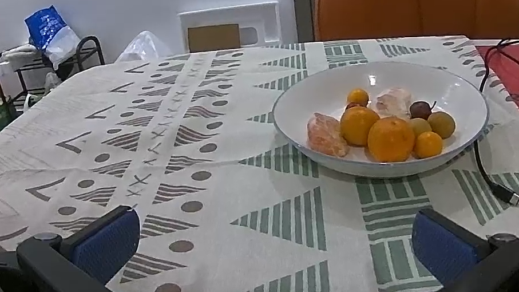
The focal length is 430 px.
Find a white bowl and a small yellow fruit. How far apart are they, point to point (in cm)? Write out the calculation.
White bowl: pixel (320, 93), depth ≈ 46.3 cm
Small yellow fruit: pixel (428, 145), depth ≈ 34.8 cm
Gap in the image plane ≈ 9.4 cm
Depth gap = 46.3 − 34.8 = 11.5 cm
Straight-line distance = √(gap in the image plane² + depth gap²) = √(9.4² + 11.5²) = 14.9 cm
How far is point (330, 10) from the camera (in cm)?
82.8
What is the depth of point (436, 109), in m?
0.422
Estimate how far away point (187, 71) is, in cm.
65.1
